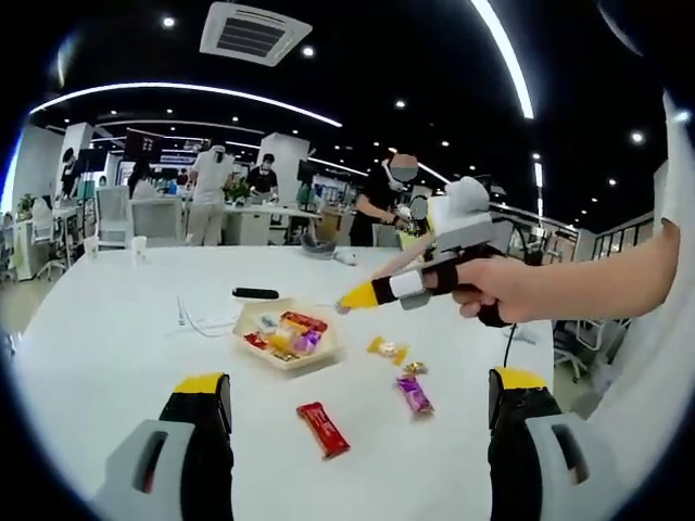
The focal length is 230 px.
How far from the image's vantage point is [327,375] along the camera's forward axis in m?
0.339

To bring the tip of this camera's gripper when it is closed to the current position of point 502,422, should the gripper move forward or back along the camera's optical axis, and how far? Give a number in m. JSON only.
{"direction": "back", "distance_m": 0.068}

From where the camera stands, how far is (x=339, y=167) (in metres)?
5.669

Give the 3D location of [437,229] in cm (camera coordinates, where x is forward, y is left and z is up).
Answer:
(22.3, -8.4, 3.9)

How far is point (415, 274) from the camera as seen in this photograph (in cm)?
21.4

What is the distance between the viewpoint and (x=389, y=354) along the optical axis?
41.7 cm

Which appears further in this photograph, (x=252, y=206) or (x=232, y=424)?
(x=252, y=206)

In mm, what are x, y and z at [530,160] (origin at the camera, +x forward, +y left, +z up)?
(3253, -3544, 2170)

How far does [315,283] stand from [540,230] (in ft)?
21.248

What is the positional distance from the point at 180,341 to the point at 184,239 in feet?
4.845

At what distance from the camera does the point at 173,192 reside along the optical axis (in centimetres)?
414.1

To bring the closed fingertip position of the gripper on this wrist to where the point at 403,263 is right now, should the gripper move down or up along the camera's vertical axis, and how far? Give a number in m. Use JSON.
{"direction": "up", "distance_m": 0.055}

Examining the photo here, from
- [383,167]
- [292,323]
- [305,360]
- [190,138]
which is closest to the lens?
[305,360]

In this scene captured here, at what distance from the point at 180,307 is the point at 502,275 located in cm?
56.9

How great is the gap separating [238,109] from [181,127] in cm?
187.2

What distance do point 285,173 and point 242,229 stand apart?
11.295 feet

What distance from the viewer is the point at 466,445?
0.218 m

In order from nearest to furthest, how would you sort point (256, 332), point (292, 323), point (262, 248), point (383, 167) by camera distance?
point (256, 332)
point (292, 323)
point (262, 248)
point (383, 167)

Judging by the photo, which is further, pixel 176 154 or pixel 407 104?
pixel 176 154

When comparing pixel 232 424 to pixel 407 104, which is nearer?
pixel 232 424

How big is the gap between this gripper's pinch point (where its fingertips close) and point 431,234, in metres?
0.168

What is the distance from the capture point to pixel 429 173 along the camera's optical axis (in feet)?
17.645

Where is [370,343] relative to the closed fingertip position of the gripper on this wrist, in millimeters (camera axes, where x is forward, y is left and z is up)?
(328, -35, -105)

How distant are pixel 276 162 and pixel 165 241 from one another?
4.675 meters

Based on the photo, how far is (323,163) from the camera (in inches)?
222.28

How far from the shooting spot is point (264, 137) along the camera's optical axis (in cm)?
523.6

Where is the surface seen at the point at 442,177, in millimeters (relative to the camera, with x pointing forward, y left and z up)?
(5325, -2259, 2326)
